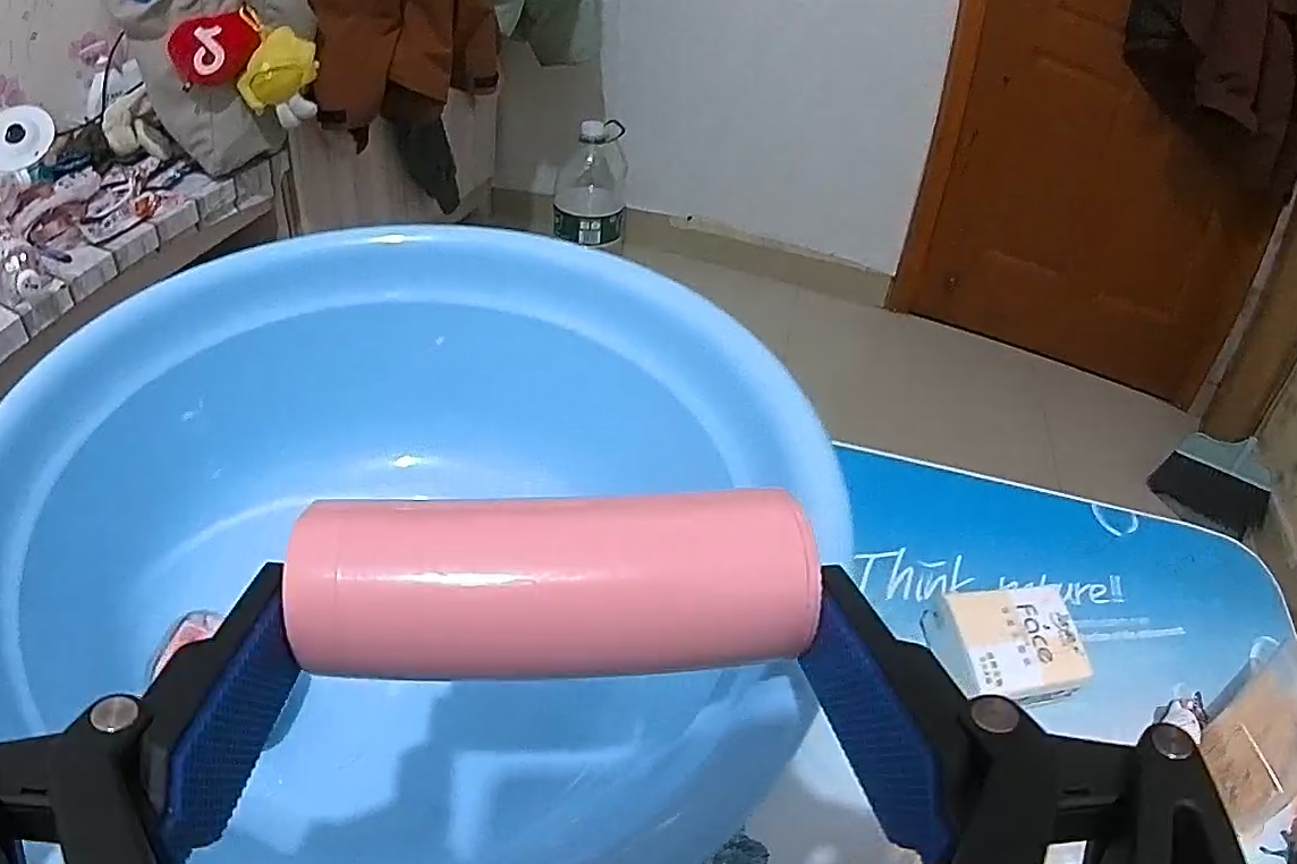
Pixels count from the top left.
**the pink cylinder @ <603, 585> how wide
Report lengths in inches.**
about 1.1 in

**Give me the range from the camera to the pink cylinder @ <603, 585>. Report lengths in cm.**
about 10.1 cm

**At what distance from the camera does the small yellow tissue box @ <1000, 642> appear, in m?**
about 0.201 m

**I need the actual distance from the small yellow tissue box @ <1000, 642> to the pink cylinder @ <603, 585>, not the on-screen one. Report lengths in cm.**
about 19.6 cm

